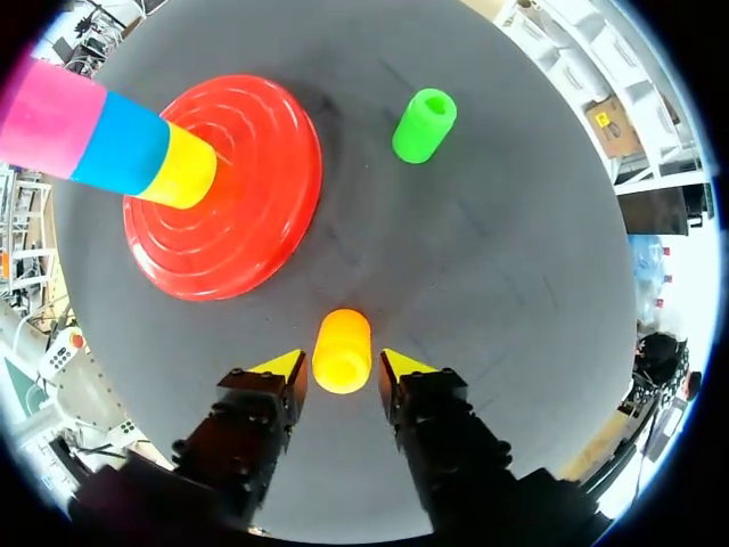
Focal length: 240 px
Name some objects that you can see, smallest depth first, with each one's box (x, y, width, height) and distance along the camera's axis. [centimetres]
green cylinder: [392, 88, 65, 76], 9.3 cm
orange cylinder: [312, 309, 59, 85], 10.0 cm
red round plate: [123, 75, 199, 226], 12.7 cm

